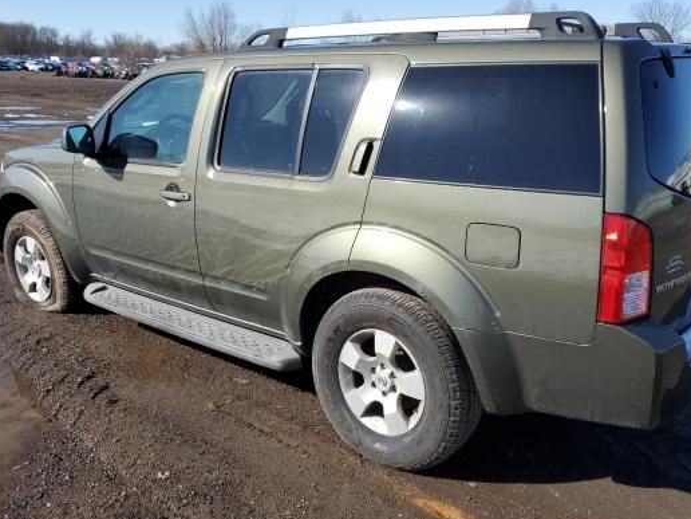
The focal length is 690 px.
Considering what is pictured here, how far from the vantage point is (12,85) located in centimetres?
4602

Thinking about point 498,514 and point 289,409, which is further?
point 289,409

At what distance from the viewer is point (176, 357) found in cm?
449

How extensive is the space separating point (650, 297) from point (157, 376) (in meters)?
2.85

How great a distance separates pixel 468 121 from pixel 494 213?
1.47 ft

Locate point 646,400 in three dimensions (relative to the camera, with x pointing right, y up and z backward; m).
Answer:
(1.15, -0.54, -2.61)

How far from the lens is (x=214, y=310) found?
4066mm

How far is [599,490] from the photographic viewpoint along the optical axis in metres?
3.11

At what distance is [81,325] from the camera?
497 centimetres

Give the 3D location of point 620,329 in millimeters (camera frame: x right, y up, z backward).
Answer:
(1042, -264, -2585)

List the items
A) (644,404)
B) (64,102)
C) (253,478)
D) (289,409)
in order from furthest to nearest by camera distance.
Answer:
1. (64,102)
2. (289,409)
3. (253,478)
4. (644,404)

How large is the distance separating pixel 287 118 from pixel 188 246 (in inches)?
37.4

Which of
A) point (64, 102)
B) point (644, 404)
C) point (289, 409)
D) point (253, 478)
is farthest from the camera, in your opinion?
point (64, 102)

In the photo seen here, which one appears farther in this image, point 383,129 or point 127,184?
point 127,184

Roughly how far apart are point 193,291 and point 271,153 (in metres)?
1.00

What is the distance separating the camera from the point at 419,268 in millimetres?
2955

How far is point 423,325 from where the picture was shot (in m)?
2.98

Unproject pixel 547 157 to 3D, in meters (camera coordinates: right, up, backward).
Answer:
(0.80, 0.41, -2.72)

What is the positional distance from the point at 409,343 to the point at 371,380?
14.1 inches

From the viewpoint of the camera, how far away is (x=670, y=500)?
302 cm

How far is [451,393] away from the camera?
297cm

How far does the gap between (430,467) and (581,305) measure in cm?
108

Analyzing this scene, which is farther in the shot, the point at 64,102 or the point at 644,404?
the point at 64,102
